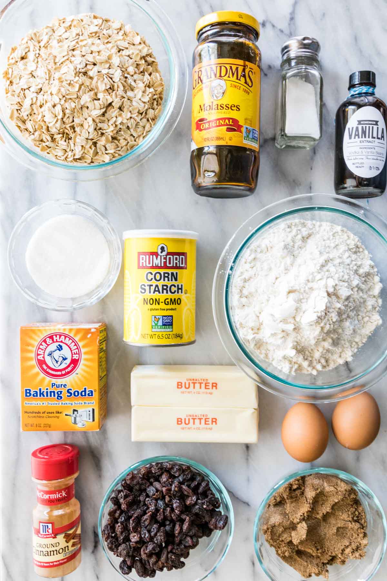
Input: How far away from the viewer does the cinnamon bottle at pixel x=55, y=511 sit? Answer in a sentence.
Output: Measured from the camera, the cinnamon bottle at pixel x=55, y=511 is 52.8 centimeters away.
Input: Camera-to-glass jar of dark syrup at pixel x=225, y=106 range? Answer in a sentence.
Output: The camera is separated from the glass jar of dark syrup at pixel x=225, y=106 by 48.4 centimeters.
Input: Work out how far the cinnamon bottle at pixel x=55, y=511 is from the small glass bowl at pixel x=24, y=240. Answer in a sentence.
Output: The distance separating the cinnamon bottle at pixel x=55, y=511 and the small glass bowl at pixel x=24, y=240 is roughly 26.2 centimeters.
Input: Let me know the depth of the stick of butter at pixel x=194, y=424. Answer in a sentence.
Output: Judging by eye, the stick of butter at pixel x=194, y=424 is 52.7 centimeters from the camera.
Input: In three-dimensional space, how far apart are the stick of butter at pixel x=194, y=424 and the corn starch can at pixel x=159, y=287? Answer in a sentence.
Output: Measured point to point, the stick of butter at pixel x=194, y=424 and the corn starch can at pixel x=159, y=287 are 13.7 centimeters apart.
Input: What's the distance from my viewpoint to the corn starch can? Answer in a sentence.
Output: The range from the camera to the corn starch can is 49.8 centimeters.
